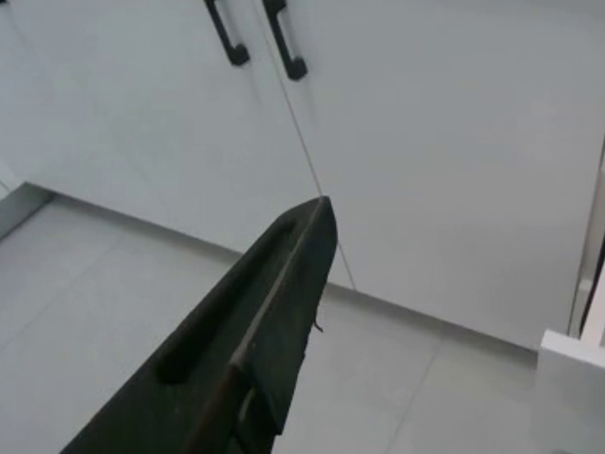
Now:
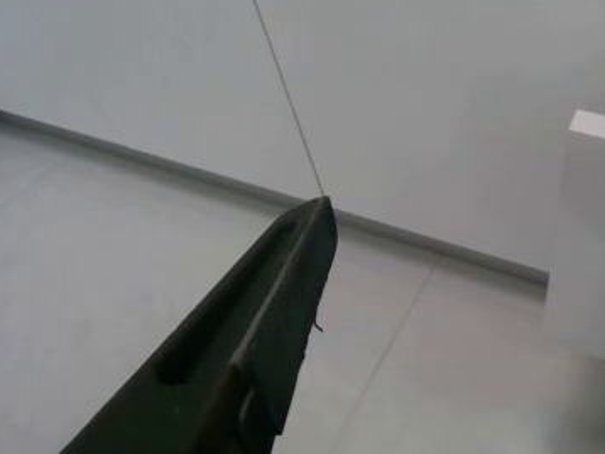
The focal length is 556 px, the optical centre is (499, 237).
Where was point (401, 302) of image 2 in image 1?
[415, 370]
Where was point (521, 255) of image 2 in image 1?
[514, 341]
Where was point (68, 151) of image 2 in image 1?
[125, 229]
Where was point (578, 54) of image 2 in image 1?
[555, 228]
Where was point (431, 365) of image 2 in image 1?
[442, 424]
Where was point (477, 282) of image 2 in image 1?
[478, 351]
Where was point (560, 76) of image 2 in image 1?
[542, 238]
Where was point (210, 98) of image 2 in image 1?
[263, 217]
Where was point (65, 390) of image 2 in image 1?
hidden
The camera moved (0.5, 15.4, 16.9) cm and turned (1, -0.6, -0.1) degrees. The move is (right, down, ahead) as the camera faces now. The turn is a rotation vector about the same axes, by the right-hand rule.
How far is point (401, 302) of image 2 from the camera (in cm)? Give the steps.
In image 1: (415, 370)
Lens distortion: small
Without the rotation = (415, 370) rotated by (-1, 0.6, 0.1) degrees = (420, 380)
Disparity in y = 380 - 302 = 78 px
Pixels from centre = 380 - 237 = 143 px
Depth = (focal length × move down - pixels from centre × move ahead) / disparity = (556 × 15.4 - 143 × 16.9) / 78 = (8562.4 - 2416.7) / 78 = 6145.7 / 78 = 78.8 cm
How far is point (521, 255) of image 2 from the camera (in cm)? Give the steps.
In image 1: (514, 341)
Lens distortion: small
Without the rotation = (514, 341) rotated by (-1, 0.6, 0.1) degrees = (520, 351)
Disparity in y = 351 - 255 = 96 px
Pixels from centre = 351 - 237 = 114 px
Depth = (focal length × move down - pixels from centre × move ahead) / disparity = (556 × 15.4 - 114 × 16.9) / 96 = (8562.4 - 1926.6) / 96 = 6635.8 / 96 = 69.1 cm
